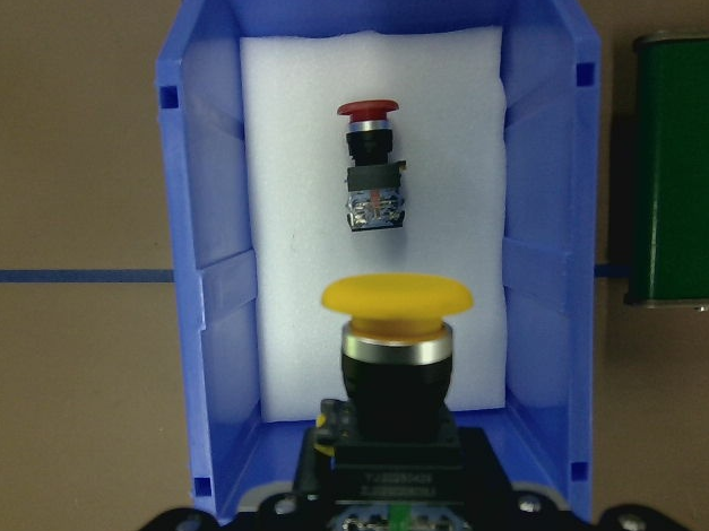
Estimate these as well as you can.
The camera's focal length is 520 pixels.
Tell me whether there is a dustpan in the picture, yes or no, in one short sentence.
No, there is no dustpan in the picture.
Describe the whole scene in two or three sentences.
A blue plastic bin lined with a white foam sheet sits on a brown surface, and a push-button switch with a red mushroom-shaped head lies on the foam. In the foreground, a similar switch with a yellow head is at the gripper, close to the camera. Part of a green container is visible to the right of the bin, and a blue line runs across the surface on both sides.
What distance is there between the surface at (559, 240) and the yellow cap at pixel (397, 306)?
15.2 centimetres
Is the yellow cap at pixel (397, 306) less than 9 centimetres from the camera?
Nope
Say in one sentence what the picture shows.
The picture shows a view from above of a blue bin with a red-headed push-button switch lying on white foam, and a yellow-headed one close to the camera at the gripper.
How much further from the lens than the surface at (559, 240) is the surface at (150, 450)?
13.5 centimetres
